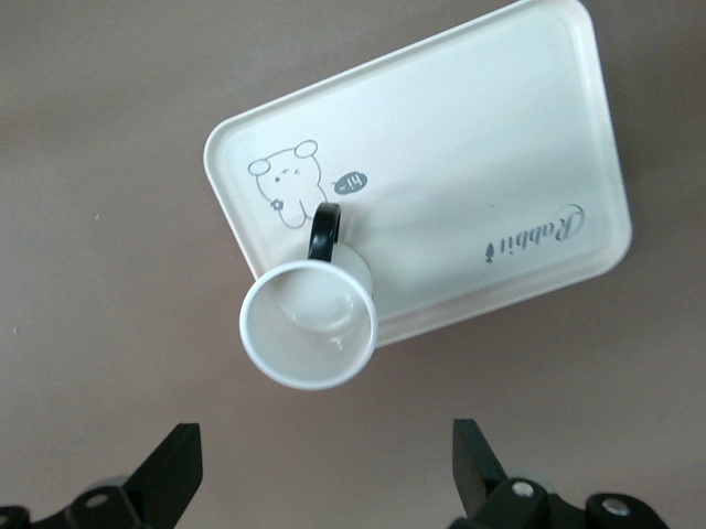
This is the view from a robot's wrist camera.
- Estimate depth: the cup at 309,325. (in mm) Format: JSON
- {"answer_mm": 386}
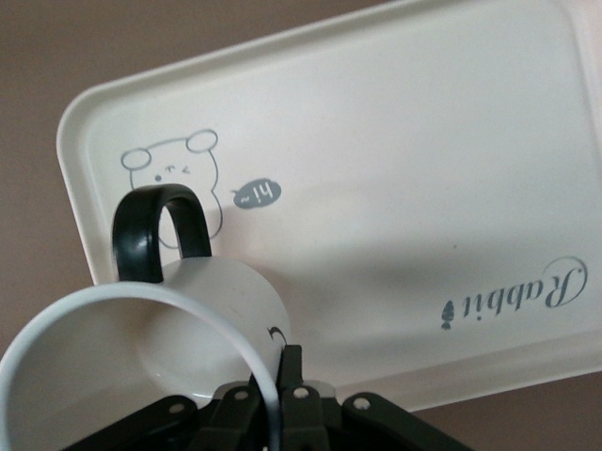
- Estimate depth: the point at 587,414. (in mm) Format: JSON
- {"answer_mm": 212}
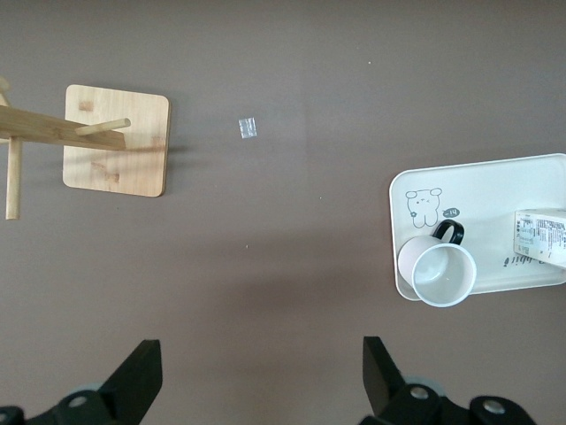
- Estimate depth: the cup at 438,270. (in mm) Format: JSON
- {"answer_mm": 580}
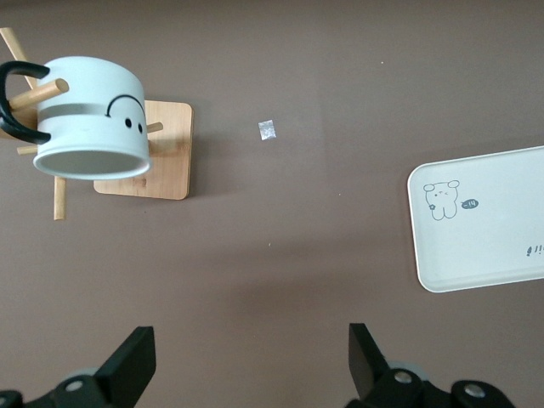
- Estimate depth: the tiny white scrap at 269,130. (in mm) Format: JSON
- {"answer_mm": 548}
